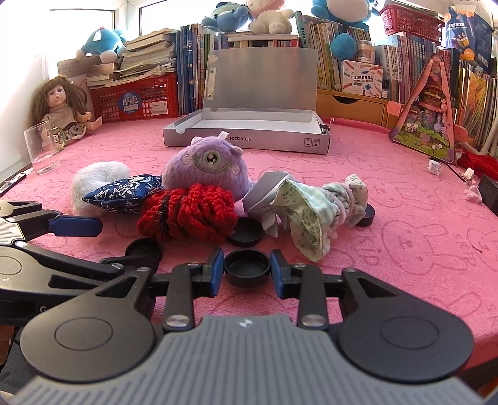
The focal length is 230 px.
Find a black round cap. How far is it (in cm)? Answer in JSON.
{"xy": [246, 269], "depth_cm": 14.9}
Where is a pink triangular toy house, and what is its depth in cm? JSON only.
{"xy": [428, 118], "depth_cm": 39.2}
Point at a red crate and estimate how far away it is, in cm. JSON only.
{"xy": [137, 100], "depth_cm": 66.3}
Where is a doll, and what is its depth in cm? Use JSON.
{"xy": [61, 109], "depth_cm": 48.8}
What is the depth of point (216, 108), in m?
0.589
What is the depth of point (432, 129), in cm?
39.1
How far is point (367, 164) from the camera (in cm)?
34.7
